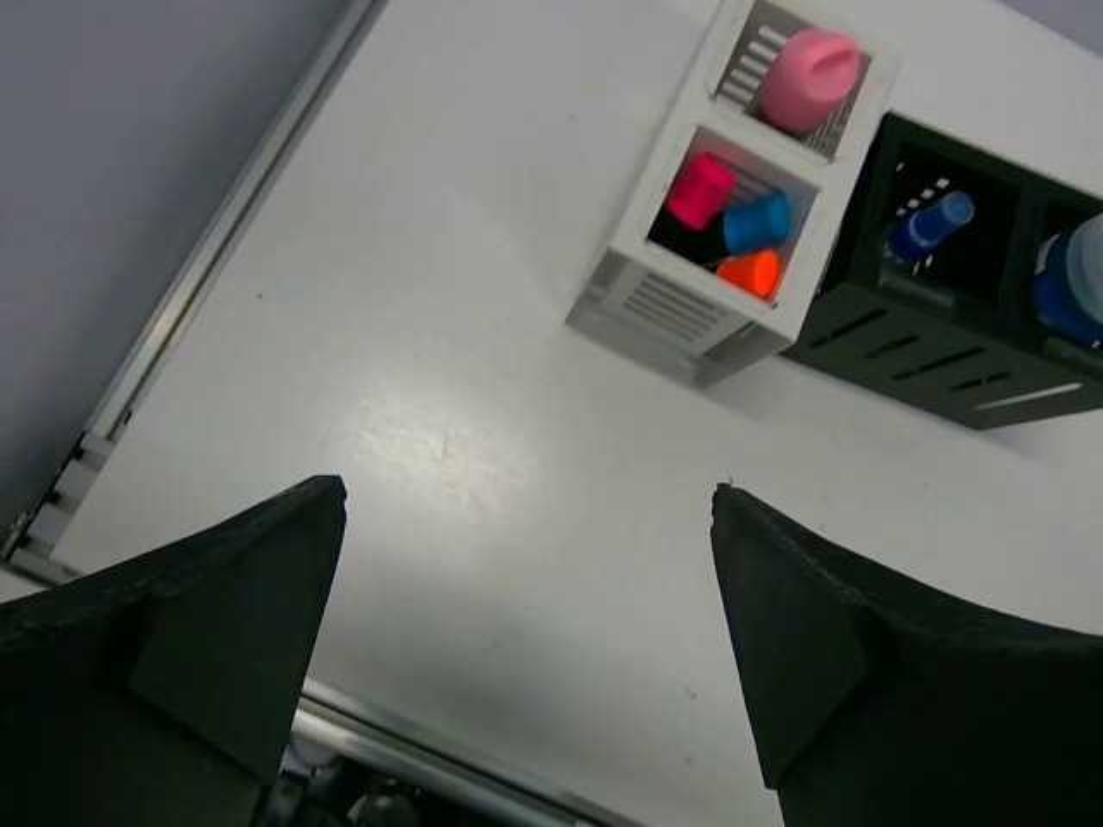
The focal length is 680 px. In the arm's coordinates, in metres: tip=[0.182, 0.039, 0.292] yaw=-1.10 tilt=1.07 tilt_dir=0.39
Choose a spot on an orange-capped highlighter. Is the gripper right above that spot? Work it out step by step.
Orange-capped highlighter: at (755, 274)
Spot straight below the gripper: (470, 528)
Gap right in the picture ≈ 0.135 m
Gap up in the picture ≈ 0.126 m
Picture right, in the arm's axes = (cos(yaw), sin(yaw)) = (cos(-1.10), sin(-1.10)) = (0.454, -0.891)
Picture up, in the arm's axes = (-sin(yaw), cos(yaw)) = (0.891, 0.454)
Move = gap right · picture right + gap up · picture up = 0.135 · (0.454, -0.891) + 0.126 · (0.891, 0.454) = (0.174, -0.063) m
New position = tip + move = (0.182, 0.039) + (0.174, -0.063) = (0.356, -0.024) m
Length of the move = √(0.174² + (-0.063)²) = 0.185 m
Lined up (within 0.02 m)? 0.185 ≥ 0.02, so no
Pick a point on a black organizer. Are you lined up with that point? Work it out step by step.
Black organizer: at (943, 336)
Spot straight below the gripper: (470, 528)
Gap right in the picture ≈ 0.249 m
Gap up in the picture ≈ 0.104 m
Picture right, in the arm's axes = (cos(yaw), sin(yaw)) = (cos(-1.10), sin(-1.10)) = (0.454, -0.891)
Picture up, in the arm's axes = (-sin(yaw), cos(yaw)) = (0.891, 0.454)
Move = gap right · picture right + gap up · picture up = 0.249 · (0.454, -0.891) + 0.104 · (0.891, 0.454) = (0.206, -0.175) m
New position = tip + move = (0.182, 0.039) + (0.206, -0.175) = (0.388, -0.136) m
Length of the move = √(0.206² + (-0.175)²) = 0.270 m
Lined up (within 0.02 m)? 0.270 ≥ 0.02, so no
